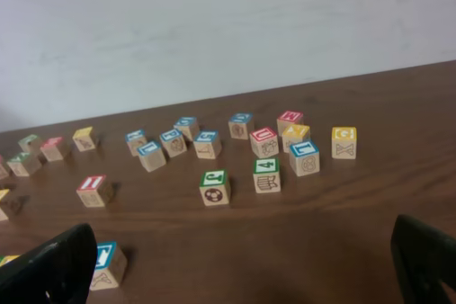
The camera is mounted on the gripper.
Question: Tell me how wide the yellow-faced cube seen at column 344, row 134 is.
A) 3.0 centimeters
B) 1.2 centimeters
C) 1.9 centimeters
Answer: A) 3.0 centimeters

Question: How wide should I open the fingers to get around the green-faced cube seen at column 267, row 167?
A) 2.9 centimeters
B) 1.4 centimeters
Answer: A) 2.9 centimeters

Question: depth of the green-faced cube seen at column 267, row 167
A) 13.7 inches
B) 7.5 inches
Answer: A) 13.7 inches

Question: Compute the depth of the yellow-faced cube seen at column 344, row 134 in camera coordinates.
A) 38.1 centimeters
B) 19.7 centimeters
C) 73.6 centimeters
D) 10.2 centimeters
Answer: A) 38.1 centimeters

